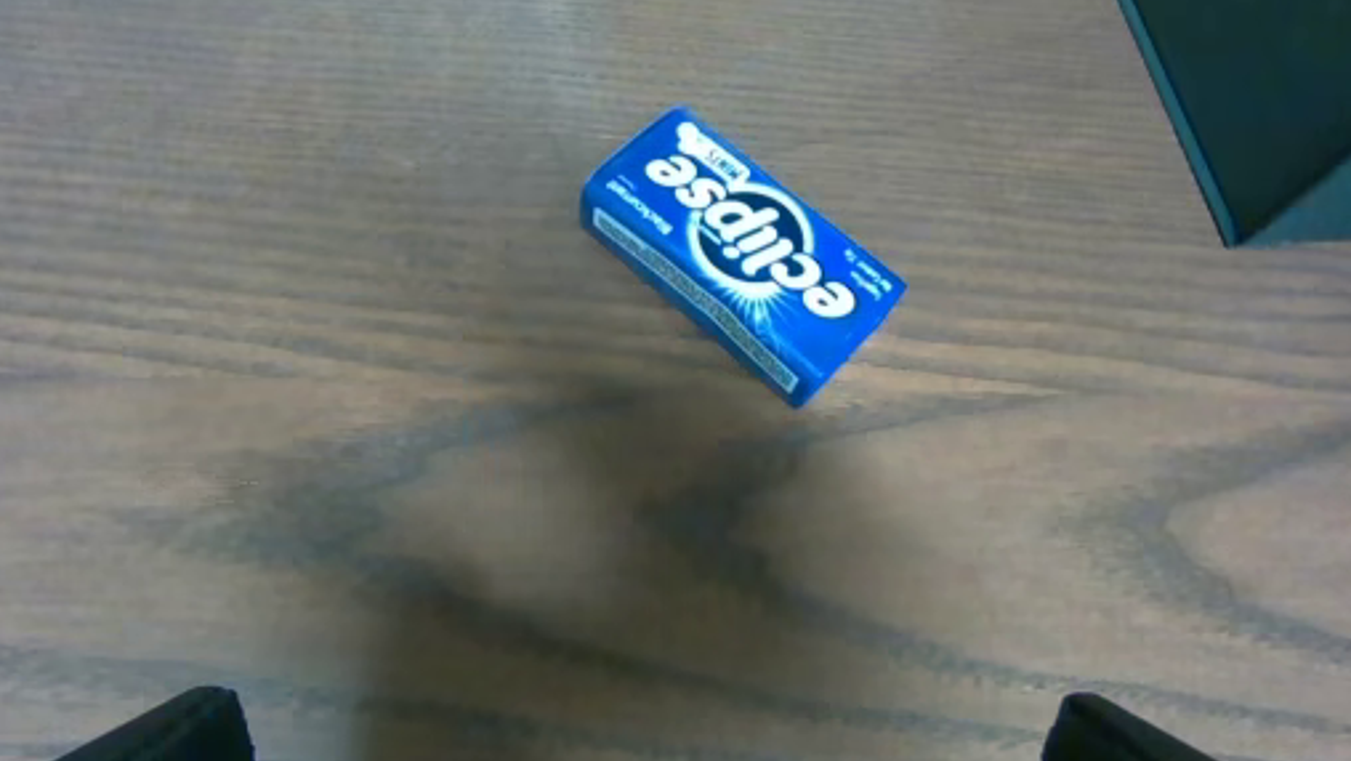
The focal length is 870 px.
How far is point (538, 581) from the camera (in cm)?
20.0
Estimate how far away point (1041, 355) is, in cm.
23.1
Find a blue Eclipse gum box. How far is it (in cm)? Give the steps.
Position in the image: (730, 246)
Opposite edges: (622, 149), (853, 349)
Span in pixels = √((853 - 622)² + (349 - 149)²) = 306 px
Actual span ≈ 7.6 cm
Distance from the camera = focal length · actual span / span in pixels = 870 · 7.6 / 306 = 21.6 cm
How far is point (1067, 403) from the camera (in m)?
0.227
